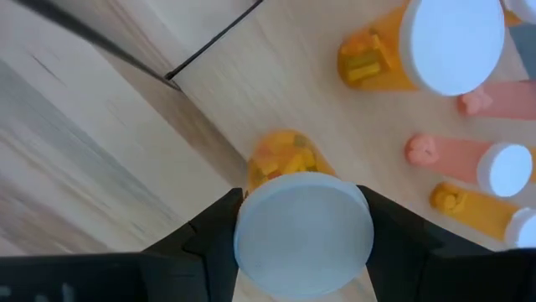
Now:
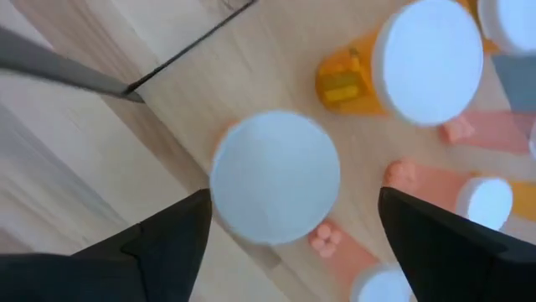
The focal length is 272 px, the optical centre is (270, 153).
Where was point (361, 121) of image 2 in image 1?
[382, 99]
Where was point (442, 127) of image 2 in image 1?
[461, 100]
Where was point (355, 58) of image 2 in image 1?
[375, 36]
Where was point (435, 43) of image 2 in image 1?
[456, 18]
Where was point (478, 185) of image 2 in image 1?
[500, 151]
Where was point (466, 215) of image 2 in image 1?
[488, 178]
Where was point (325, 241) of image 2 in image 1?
hidden
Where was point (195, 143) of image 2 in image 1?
[230, 126]
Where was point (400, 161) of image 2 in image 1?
[419, 136]
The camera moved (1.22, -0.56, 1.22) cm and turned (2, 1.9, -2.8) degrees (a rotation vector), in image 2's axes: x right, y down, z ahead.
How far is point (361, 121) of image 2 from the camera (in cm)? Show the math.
Same point in image 1: (382, 99)
Lens distortion: small
Corrected for the turn = (382, 99) rotated by (-2, -1.9, 2.8) degrees = (373, 115)
Shift in x = 373 - 361 = 12 px
Pixels from centre = 373 - 270 = 103 px
Depth = (focal length · move right - pixels from centre · move ahead) / shift = (272 · 1.22 - 103 · 1.22) / 12 = (331.84 - 125.66) / 12 = 206.18 / 12 = 17.2 cm
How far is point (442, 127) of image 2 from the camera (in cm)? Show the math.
Same point in image 1: (461, 100)
Lens distortion: small
Corrected for the turn = (461, 100) rotated by (-2, -1.9, 2.8) degrees = (449, 120)
Shift in x = 449 - 442 = 7 px, too small to triangulate
Estimated depth ≈ 18.3 cm
